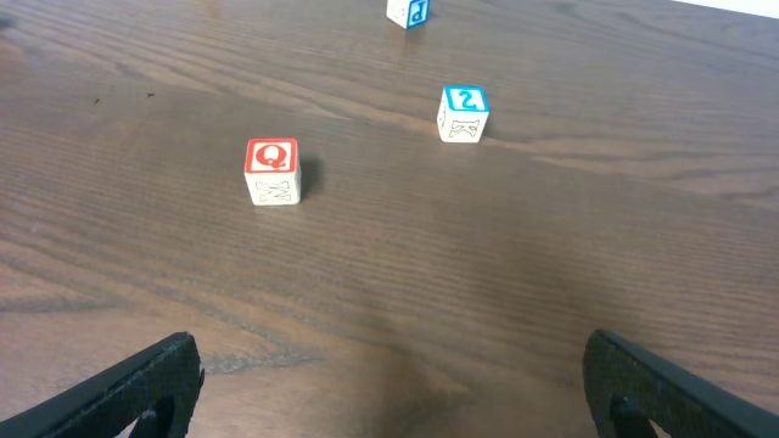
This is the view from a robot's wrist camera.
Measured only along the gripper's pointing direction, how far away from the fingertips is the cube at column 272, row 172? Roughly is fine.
15 centimeters.
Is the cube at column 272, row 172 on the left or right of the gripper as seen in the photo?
Left.
